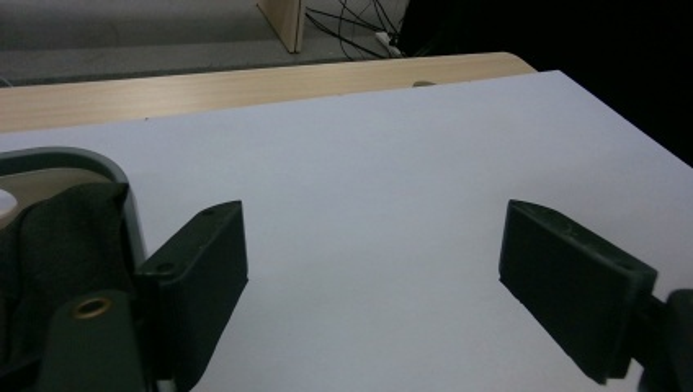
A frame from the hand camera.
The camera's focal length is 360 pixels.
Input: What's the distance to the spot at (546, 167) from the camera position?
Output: 0.407 m
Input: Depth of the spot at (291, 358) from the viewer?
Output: 0.221 m
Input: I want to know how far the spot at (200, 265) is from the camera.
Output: 0.070 m
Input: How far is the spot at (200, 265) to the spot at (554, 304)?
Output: 0.076 m
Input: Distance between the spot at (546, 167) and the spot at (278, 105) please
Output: 0.312 m
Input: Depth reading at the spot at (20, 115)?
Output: 0.328 m
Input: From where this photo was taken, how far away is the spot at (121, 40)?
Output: 1.692 m
